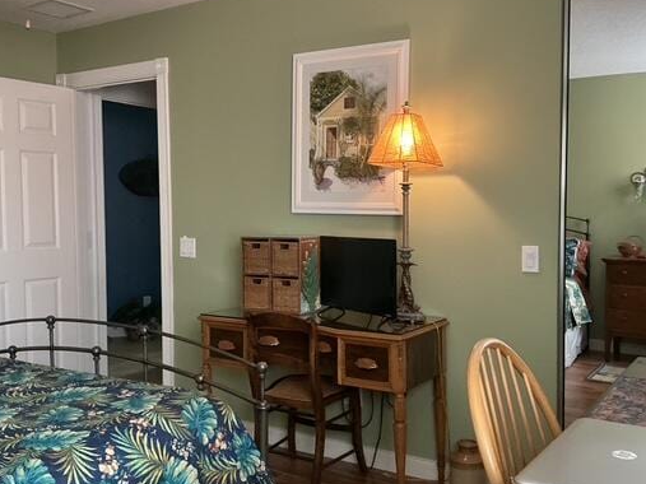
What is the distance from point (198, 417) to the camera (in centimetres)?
199

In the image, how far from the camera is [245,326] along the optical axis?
3372mm

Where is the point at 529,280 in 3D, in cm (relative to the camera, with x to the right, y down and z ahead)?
(89, 17, 301)

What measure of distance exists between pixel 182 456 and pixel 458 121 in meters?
1.98

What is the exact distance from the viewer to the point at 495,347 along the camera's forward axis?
1.66 m

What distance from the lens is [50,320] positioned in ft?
10.7

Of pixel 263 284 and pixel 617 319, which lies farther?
pixel 263 284

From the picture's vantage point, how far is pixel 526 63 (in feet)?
9.78

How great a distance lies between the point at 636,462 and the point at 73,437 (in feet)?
4.13

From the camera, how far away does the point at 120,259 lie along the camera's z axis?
6.80 m

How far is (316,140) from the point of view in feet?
11.7

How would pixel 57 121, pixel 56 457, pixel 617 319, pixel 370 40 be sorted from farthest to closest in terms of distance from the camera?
pixel 57 121, pixel 370 40, pixel 617 319, pixel 56 457

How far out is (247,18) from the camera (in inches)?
150

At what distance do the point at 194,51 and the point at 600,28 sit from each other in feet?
7.36

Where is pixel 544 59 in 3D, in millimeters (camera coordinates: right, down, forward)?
(934, -770, 2934)

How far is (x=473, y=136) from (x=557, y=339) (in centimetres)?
96

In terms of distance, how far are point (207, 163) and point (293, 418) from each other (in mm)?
1522

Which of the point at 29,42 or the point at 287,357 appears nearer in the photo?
the point at 287,357

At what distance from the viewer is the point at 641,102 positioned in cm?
269

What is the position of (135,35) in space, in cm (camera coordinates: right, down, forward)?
(-113, -126, 429)

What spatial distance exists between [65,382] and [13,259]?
2.27 metres

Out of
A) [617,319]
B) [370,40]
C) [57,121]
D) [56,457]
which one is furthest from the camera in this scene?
[57,121]

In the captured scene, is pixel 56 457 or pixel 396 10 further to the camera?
pixel 396 10
